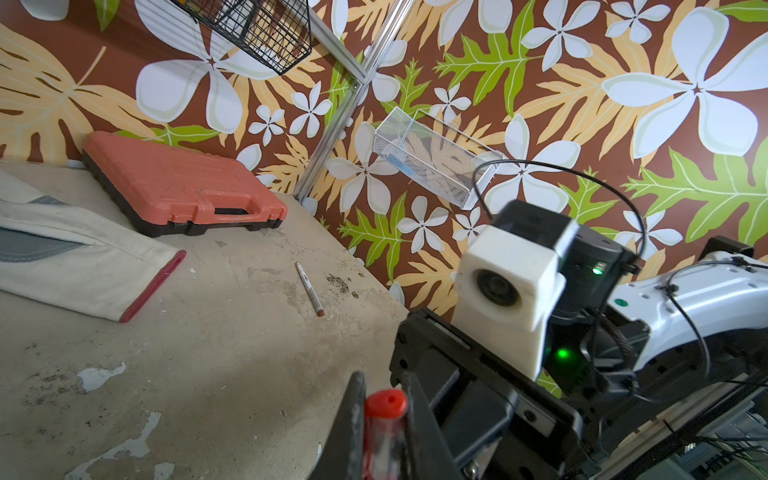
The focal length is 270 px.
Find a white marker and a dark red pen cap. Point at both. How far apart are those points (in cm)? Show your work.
White marker: at (305, 281), depth ≈ 51.0 cm
Dark red pen cap: at (388, 402), depth ≈ 7.7 cm
Difference across the image ≈ 15.1 cm
Depth difference = 51.0 − 7.7 = 43.3 cm
Total distance = √(difference across the image² + depth difference²) = √(15.1² + 43.3²) = 45.9 cm
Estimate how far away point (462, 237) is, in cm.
69.5
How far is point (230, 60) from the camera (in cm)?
50.2
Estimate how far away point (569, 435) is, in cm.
12.5
